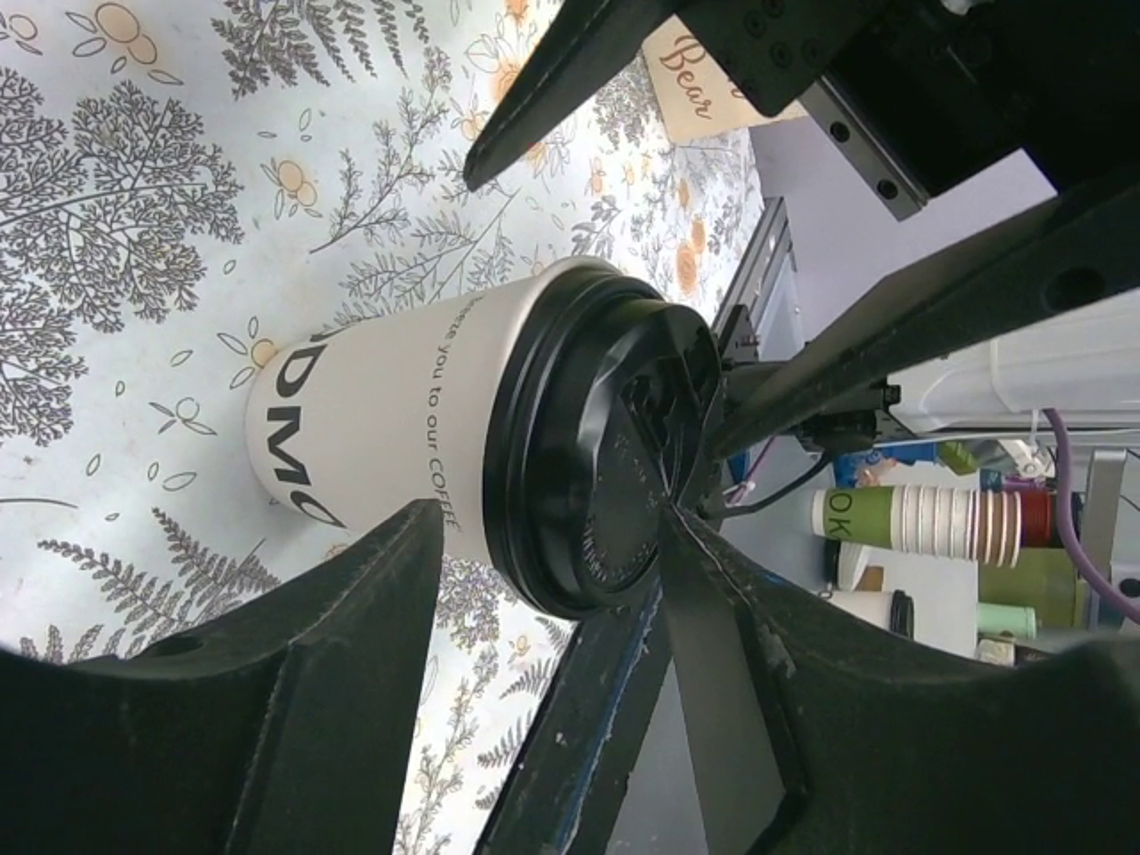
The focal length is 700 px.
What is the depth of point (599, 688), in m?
0.417
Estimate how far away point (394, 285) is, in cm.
27.3
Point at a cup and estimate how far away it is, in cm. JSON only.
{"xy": [492, 401], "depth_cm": 14.9}
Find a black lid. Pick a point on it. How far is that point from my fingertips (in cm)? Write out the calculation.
Where the fingertips would meet: pixel (549, 518), depth ≈ 14.9 cm
Black lid: pixel (608, 399), depth ≈ 15.4 cm
Forward = object depth − fingertip depth = 15.4 − 14.9 = 0.5 cm
Right of the fingertips ≈ 1.3 cm
Down from the fingertips ≈ -2.5 cm
Distance = √(forward² + right² + down²) = √(0.5² + 1.3² + (-2.5)²) = 2.9 cm
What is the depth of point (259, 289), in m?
0.222
